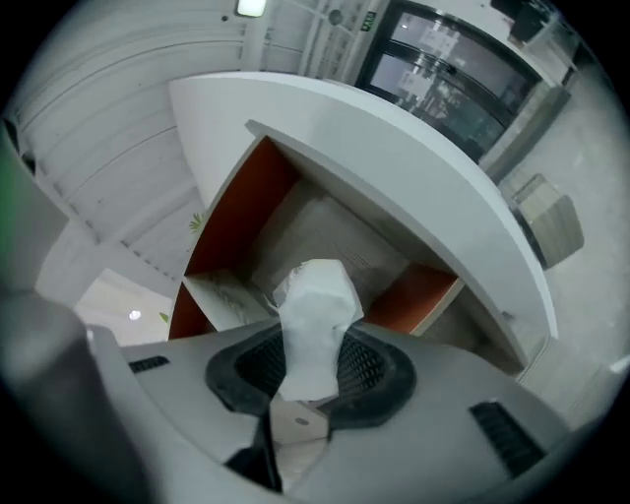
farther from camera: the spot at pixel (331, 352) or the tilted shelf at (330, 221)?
Probably the tilted shelf at (330, 221).
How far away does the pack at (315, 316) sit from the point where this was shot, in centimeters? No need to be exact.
9 cm from the camera.
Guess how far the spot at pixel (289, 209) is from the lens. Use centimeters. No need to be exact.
Around 28 cm.
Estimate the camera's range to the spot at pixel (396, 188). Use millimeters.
It's roughly 228 mm from the lens.
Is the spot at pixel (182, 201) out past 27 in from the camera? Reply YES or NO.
YES
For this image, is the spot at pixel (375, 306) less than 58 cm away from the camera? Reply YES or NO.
YES
